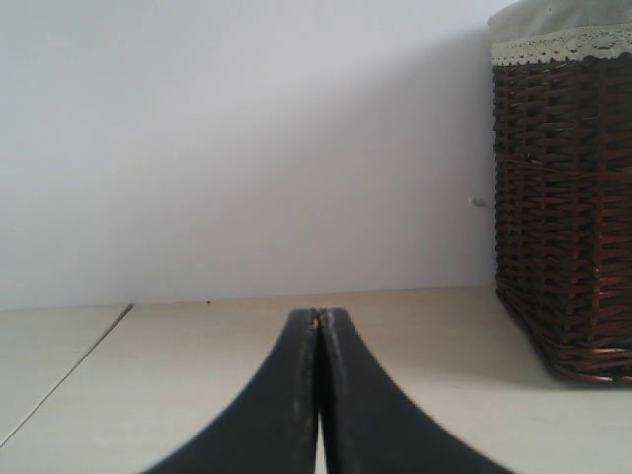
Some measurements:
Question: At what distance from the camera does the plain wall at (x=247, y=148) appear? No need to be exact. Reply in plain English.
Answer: The image puts the plain wall at (x=247, y=148) at a depth of 63cm.

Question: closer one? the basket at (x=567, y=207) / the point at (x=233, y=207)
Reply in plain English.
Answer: Depth-wise, of the basket at (x=567, y=207) and the point at (x=233, y=207), the nearer is the basket at (x=567, y=207).

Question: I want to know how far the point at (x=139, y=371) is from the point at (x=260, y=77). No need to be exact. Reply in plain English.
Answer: Measured point to point, the point at (x=139, y=371) and the point at (x=260, y=77) are 37cm apart.

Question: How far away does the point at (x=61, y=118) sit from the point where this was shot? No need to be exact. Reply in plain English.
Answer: Looking through the camera, the point at (x=61, y=118) is about 63cm away.

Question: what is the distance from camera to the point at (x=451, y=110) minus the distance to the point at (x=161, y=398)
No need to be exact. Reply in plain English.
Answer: Seen from the camera, the point at (x=451, y=110) lies further off than the point at (x=161, y=398) by about 12cm.

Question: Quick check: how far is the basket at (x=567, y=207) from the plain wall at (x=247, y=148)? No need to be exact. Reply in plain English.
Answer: The distance separating the basket at (x=567, y=207) and the plain wall at (x=247, y=148) is roughly 38cm.

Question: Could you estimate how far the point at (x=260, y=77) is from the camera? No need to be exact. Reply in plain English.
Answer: From the lens, the point at (x=260, y=77) is about 60cm away.

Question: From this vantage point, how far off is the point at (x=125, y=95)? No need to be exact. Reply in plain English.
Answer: From the viewpoint of this photo, the point at (x=125, y=95) is 62cm away.

